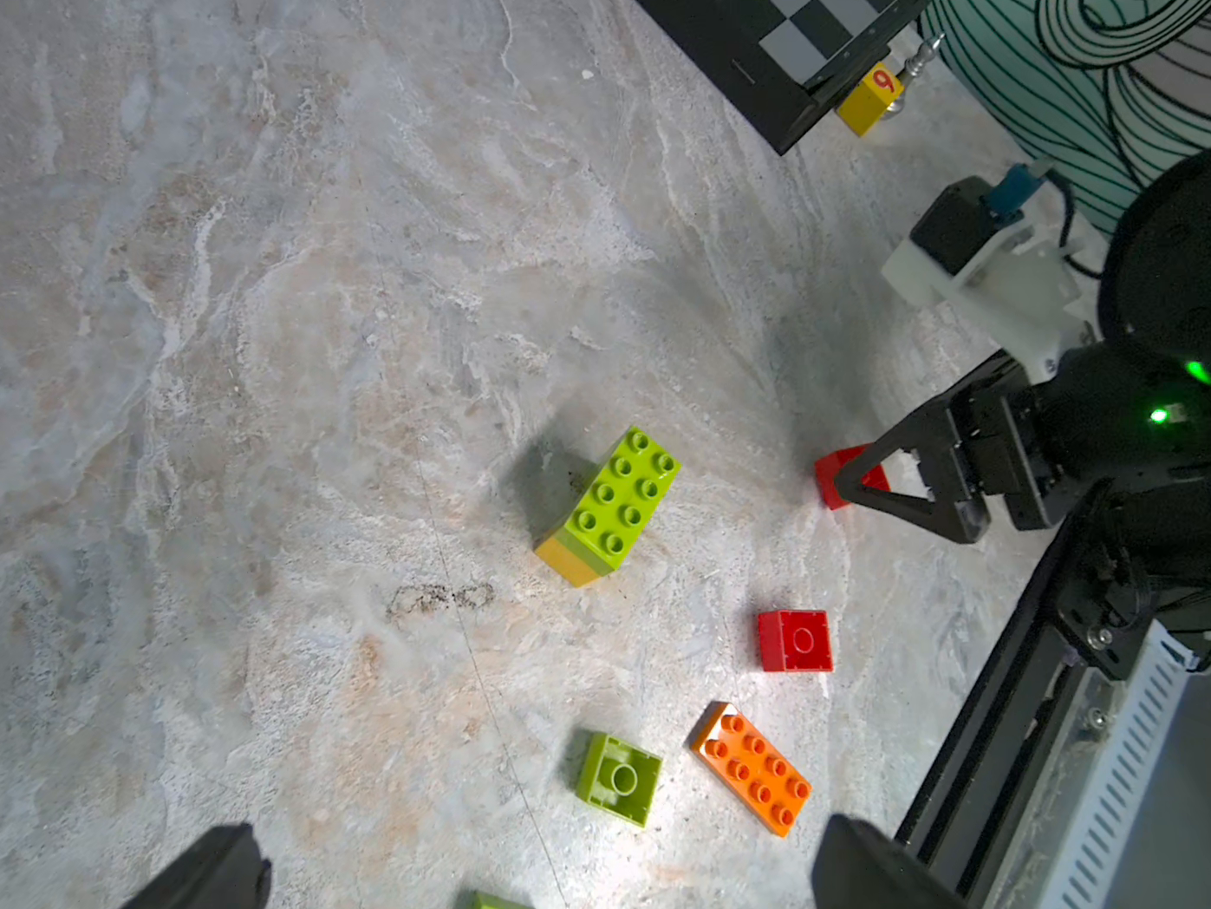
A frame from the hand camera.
(1) Is the lime green brick near (624, 494) small enough across to fit a 1.7 in opening?
a) Yes
b) No
Solution: a
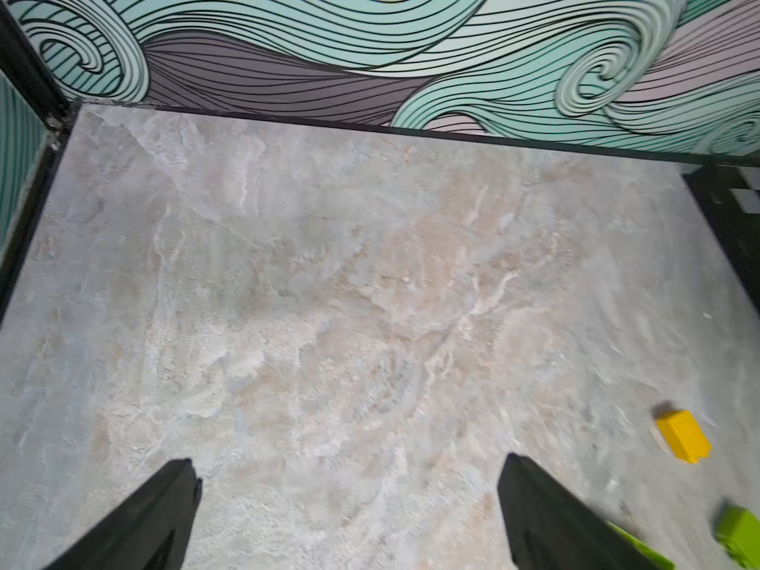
(2) Is the yellow brick small enough across to fit a 0.68 in opening?
a) No
b) Yes
Solution: a
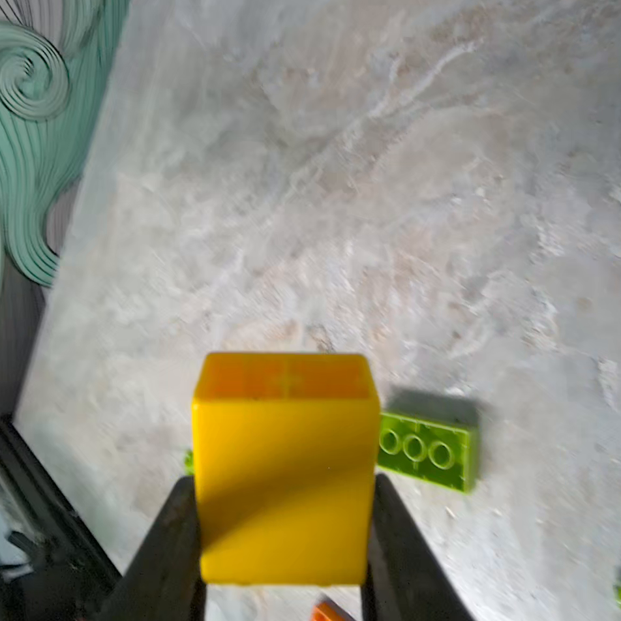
(3) Is the yellow lego brick near (287, 411) small enough across to fit a 0.7 in opening?
a) No
b) Yes
Solution: a
